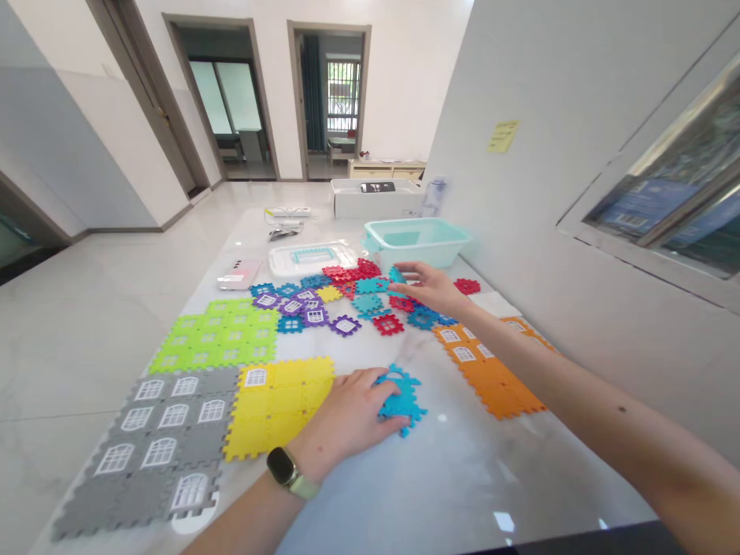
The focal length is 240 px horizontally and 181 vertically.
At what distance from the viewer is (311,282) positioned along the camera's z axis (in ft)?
1.888

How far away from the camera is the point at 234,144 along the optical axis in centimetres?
483.5

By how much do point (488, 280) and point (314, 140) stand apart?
7359 millimetres

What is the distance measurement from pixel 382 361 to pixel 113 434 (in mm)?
385

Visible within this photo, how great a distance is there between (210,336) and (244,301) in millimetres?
115

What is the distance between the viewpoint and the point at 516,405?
375 millimetres

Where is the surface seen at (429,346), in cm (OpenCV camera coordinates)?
(10.6, 16.6, 45.5)

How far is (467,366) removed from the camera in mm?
424

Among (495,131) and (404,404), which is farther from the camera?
(495,131)

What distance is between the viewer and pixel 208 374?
36.6cm

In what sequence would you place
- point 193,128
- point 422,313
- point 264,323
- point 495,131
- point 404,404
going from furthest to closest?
point 193,128, point 495,131, point 422,313, point 264,323, point 404,404

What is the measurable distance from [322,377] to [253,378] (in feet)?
0.355

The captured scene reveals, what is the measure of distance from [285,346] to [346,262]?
0.336 metres

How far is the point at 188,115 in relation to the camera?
8.131ft

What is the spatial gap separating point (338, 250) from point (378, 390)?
0.499 m

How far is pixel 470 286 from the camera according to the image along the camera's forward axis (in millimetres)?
622

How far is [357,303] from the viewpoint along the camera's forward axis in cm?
53.1

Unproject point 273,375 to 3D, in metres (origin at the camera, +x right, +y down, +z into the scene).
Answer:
(-0.154, 0.207, 0.375)

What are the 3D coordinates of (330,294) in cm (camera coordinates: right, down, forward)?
(-9.1, 5.1, 54.6)

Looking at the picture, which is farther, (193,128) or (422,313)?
(193,128)

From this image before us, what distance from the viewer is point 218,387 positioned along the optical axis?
351 millimetres

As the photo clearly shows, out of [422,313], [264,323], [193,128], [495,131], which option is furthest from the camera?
[193,128]
